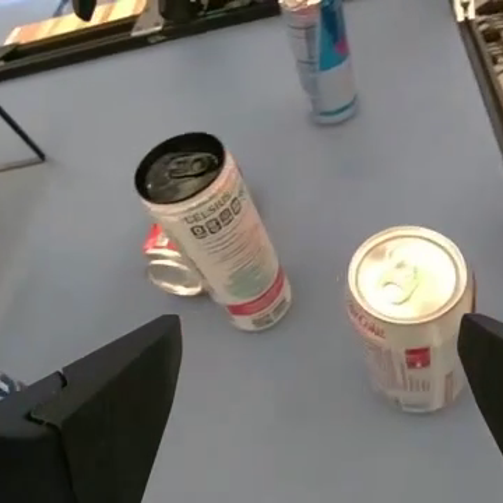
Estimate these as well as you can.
Q1. Direction check: does moving the small pale can at (x=172, y=273) to the tall can at (x=337, y=105) mean going left or right in the image?
A1. right

Q2. Based on this camera view, which vertical direction (down or up) decreases the gripper's distance from the tall can at (x=337, y=105)?
A2. up

Q3. In the image, is the small pale can at (x=172, y=273) down or up with respect to the tall can at (x=337, y=105)?
A3. down

